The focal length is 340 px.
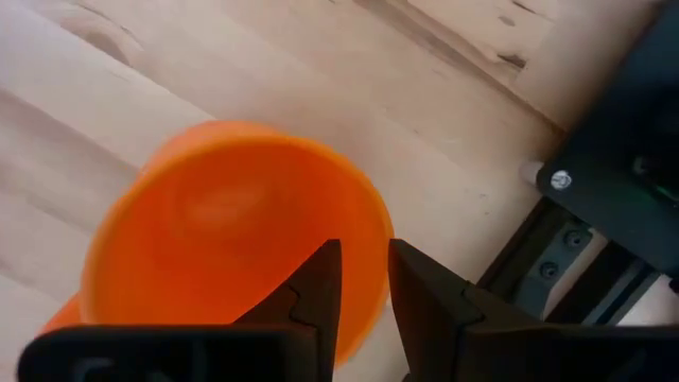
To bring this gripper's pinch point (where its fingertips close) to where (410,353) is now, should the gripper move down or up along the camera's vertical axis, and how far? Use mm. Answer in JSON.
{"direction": "down", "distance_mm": 22}

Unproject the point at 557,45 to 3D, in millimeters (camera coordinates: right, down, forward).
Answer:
(114, -77, 176)

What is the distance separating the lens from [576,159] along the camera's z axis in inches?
6.54

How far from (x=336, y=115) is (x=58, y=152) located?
5.68 inches

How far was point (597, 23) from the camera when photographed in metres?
0.174

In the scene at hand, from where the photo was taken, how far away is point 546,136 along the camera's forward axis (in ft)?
0.617

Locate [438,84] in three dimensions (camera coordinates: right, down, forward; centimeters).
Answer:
(5.3, -5.7, 17.8)

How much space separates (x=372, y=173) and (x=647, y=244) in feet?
0.489

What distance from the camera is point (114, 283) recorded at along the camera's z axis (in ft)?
0.332

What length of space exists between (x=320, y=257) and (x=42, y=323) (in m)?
0.208

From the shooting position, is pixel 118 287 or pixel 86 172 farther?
pixel 86 172

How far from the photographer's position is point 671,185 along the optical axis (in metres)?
0.164

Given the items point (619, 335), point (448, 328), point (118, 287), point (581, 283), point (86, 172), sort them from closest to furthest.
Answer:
1. point (619, 335)
2. point (448, 328)
3. point (118, 287)
4. point (86, 172)
5. point (581, 283)

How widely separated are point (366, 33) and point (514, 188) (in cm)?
11.8

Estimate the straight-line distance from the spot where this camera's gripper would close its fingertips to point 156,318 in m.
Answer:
0.073

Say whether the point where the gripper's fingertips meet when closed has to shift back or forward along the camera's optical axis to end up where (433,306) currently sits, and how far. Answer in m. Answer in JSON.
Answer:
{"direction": "back", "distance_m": 0.037}

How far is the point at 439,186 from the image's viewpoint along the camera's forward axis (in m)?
0.192

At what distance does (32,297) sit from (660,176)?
33.6 centimetres

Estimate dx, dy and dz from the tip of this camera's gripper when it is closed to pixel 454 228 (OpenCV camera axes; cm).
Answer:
(5.8, 0.1, 9.0)

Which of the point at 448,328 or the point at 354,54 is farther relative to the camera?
the point at 354,54

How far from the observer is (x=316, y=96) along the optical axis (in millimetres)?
176

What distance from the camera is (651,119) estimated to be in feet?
0.489

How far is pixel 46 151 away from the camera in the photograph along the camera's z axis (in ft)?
0.573

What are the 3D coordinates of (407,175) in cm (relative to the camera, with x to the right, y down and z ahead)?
(3.9, -1.0, 18.9)

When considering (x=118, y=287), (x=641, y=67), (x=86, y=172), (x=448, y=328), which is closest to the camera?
(x=448, y=328)

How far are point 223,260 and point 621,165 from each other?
199 millimetres

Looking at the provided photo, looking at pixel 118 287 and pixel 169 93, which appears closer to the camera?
pixel 118 287
